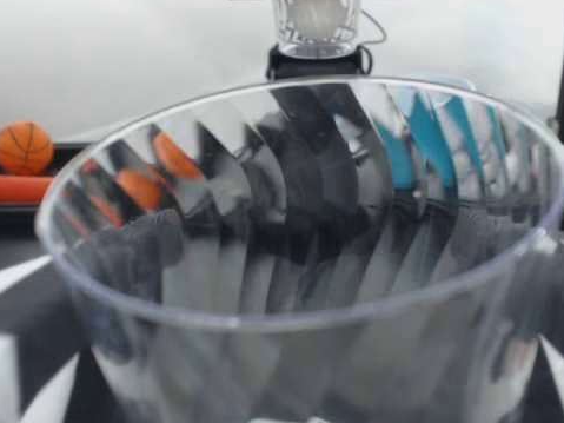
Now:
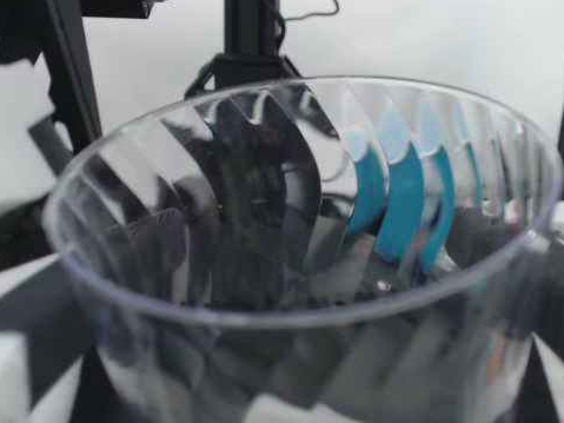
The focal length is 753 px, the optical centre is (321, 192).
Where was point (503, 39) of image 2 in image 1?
[514, 17]
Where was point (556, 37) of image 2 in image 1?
[557, 15]
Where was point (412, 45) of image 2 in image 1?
[441, 22]
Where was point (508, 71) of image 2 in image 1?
[519, 43]
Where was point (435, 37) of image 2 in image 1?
[459, 15]
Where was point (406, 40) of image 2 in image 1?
[437, 18]
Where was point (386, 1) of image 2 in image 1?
out of view
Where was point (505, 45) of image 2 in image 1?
[516, 22]
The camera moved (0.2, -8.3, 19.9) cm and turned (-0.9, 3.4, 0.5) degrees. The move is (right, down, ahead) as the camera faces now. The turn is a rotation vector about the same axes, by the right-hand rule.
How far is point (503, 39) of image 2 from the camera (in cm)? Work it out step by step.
Match in image 1: (514, 17)
Lens distortion: small
With the camera's turn undone = (514, 17) rotated by (0.9, -3.4, -0.5) degrees = (466, 5)
Parallax in x = 466 − 503 = -37 px
Pixels from centre = 466 − 321 = 145 px
Depth = (focal length × move right − pixels from centre × move ahead) ÷ parallax = (753 × 0.2 − 145 × 19.9) ÷ (-37) = (150.6 − 2885.5) ÷ (-37) = -2734.9 ÷ (-37) = 73.9 cm
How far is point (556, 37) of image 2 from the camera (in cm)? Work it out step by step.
Match in image 1: (557, 15)
Lens distortion: small
With the camera's turn undone = (557, 15) rotated by (0.9, -3.4, -0.5) degrees = (508, 4)
Parallax in x = 508 − 556 = -48 px
Pixels from centre = 508 − 321 = 187 px
Depth = (focal length × move right − pixels from centre × move ahead) ÷ parallax = (753 × 0.2 − 187 × 19.9) ÷ (-48) = (150.6 − 3721.3) ÷ (-48) = -3570.7 ÷ (-48) = 74.4 cm
